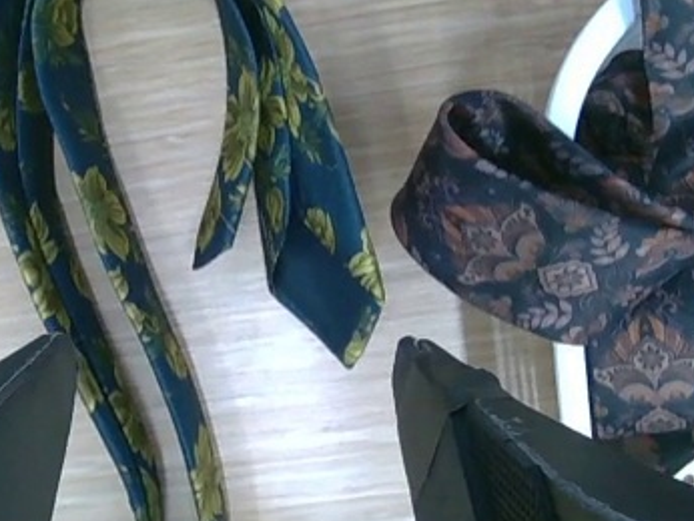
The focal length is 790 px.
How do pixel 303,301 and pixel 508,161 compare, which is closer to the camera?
Comparing pixel 303,301 and pixel 508,161, the smaller distance from the camera belongs to pixel 508,161.
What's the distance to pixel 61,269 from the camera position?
Pixel 61,269 lies at roughly 14 in from the camera.
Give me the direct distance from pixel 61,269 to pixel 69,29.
The segment joining pixel 61,269 and pixel 69,29 has a length of 4 in.
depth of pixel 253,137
From the lens, pixel 253,137 is about 13 in away.
